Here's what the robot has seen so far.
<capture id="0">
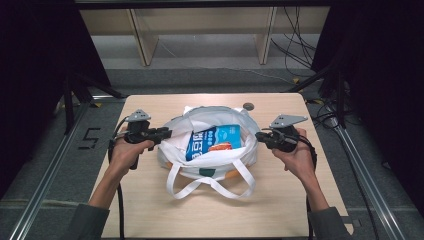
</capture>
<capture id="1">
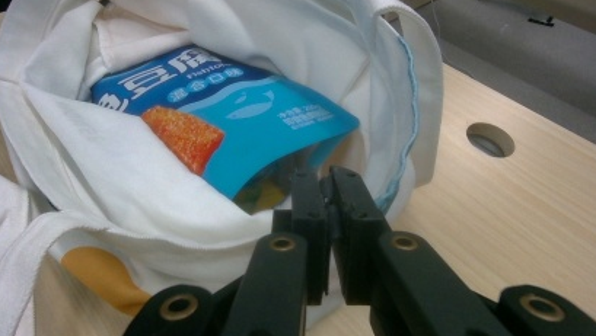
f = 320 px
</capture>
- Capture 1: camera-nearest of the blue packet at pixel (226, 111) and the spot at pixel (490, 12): the blue packet at pixel (226, 111)
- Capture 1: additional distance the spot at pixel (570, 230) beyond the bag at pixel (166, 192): 0.119 m
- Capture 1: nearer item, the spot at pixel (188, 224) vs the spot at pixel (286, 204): the spot at pixel (188, 224)
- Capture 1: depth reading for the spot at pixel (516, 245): 0.266 m
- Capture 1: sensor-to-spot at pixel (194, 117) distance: 0.201 m
